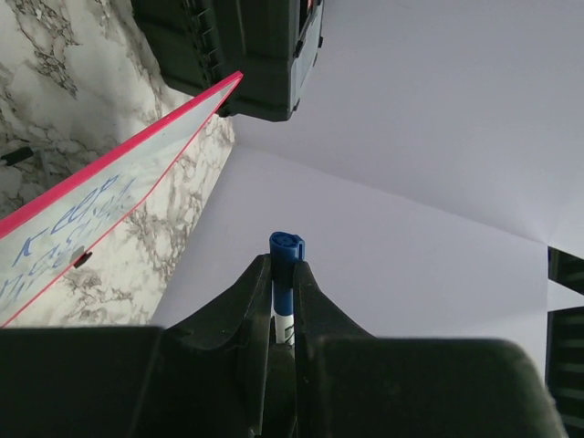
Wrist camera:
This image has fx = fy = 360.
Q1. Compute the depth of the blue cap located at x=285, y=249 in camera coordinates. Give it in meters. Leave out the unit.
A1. 0.135

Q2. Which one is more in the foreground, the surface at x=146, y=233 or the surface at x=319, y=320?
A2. surface at x=319, y=320

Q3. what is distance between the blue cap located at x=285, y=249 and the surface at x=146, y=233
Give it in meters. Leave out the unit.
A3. 0.610

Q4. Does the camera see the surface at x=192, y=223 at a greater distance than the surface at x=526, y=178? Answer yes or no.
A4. Yes

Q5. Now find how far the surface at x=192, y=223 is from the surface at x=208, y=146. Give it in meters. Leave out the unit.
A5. 0.201

